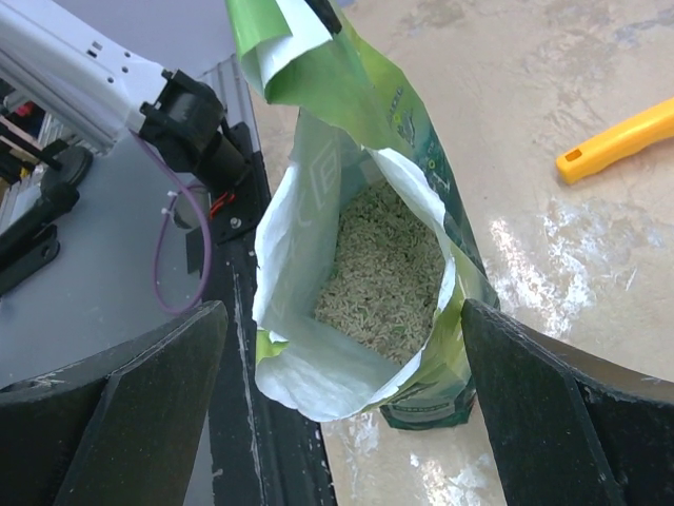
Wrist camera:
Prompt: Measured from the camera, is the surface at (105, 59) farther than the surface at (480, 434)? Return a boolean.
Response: True

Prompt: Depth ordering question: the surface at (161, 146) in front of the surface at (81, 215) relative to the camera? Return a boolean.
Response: True

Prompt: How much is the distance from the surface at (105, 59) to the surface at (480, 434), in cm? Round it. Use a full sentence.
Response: A straight line from the surface at (105, 59) to the surface at (480, 434) would be 48 cm long.

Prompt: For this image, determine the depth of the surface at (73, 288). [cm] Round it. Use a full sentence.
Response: In camera coordinates, the surface at (73, 288) has a depth of 60 cm.

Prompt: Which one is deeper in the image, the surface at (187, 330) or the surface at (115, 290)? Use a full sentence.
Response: Ranking the surface at (115, 290) and the surface at (187, 330) by depth, the farther comes out as the surface at (115, 290).

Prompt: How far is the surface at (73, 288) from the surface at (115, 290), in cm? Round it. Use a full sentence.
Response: From the surface at (73, 288) to the surface at (115, 290) it is 10 cm.

